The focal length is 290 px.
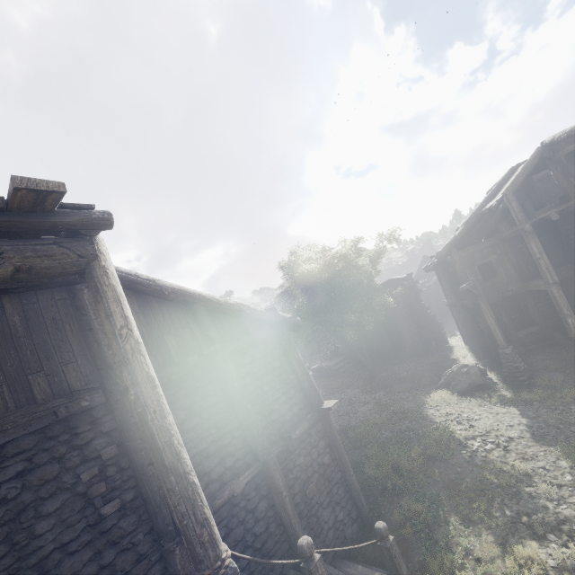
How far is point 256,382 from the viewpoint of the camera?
7.93 meters

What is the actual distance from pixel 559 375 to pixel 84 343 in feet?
58.2

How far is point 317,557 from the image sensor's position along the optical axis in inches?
192

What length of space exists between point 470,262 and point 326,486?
45.0ft

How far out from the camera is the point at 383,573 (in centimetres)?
651

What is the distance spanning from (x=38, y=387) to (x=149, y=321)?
2.26 m

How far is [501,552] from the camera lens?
21.4ft

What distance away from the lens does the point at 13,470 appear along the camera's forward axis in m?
4.48

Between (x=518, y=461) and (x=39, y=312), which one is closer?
(x=39, y=312)

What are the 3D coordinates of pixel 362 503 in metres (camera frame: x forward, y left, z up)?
(8.64, -2.25, -6.49)

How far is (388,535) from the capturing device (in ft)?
19.9

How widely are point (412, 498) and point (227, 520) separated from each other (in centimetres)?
576

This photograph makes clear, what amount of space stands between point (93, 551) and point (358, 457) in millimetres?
9447

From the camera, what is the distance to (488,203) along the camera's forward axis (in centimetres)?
1543

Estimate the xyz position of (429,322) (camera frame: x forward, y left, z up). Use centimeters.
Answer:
(2569, -1272, -309)

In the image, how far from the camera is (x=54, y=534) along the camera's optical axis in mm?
4492

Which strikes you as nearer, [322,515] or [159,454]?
[159,454]

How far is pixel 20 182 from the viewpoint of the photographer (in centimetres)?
318

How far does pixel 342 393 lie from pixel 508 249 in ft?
43.1

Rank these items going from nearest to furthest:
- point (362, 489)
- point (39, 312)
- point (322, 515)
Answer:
1. point (39, 312)
2. point (322, 515)
3. point (362, 489)

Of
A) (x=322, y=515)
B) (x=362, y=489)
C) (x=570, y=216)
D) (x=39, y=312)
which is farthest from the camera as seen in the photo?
(x=570, y=216)

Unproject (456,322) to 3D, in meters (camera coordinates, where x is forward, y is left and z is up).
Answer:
(20.25, -11.93, -2.44)
